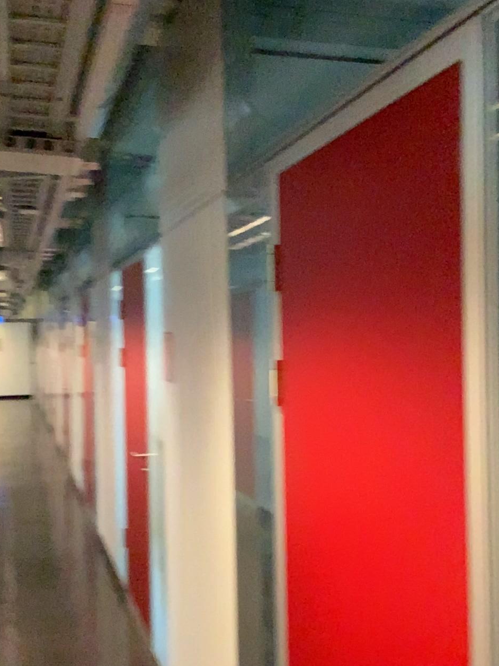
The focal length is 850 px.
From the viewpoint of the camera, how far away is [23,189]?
3.47 metres

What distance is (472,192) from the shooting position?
1252mm

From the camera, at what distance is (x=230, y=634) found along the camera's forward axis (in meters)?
2.73

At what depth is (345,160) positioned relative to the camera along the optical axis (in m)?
1.69

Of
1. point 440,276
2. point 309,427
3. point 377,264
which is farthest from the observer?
point 309,427

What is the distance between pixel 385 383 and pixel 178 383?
1.60 metres

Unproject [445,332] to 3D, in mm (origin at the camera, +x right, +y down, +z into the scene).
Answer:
(308, -1, 1323)

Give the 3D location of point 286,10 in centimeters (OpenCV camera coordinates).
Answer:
(12, -106, 281)

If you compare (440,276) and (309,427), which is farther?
(309,427)

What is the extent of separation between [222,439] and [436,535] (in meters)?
1.53

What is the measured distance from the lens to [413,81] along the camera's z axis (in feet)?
4.65

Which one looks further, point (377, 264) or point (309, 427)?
point (309, 427)

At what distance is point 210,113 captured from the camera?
2820 mm

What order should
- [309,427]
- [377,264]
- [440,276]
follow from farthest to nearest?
[309,427]
[377,264]
[440,276]

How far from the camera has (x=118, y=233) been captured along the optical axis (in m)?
4.43

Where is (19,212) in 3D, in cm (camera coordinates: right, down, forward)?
(-102, -53, 382)

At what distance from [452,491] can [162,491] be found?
84.1 inches

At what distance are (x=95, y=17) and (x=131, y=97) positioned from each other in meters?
2.51

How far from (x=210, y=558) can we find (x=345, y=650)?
124 centimetres

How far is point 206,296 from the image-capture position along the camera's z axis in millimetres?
2870

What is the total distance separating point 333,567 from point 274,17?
1.87 meters

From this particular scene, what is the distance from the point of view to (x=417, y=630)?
1.40 metres
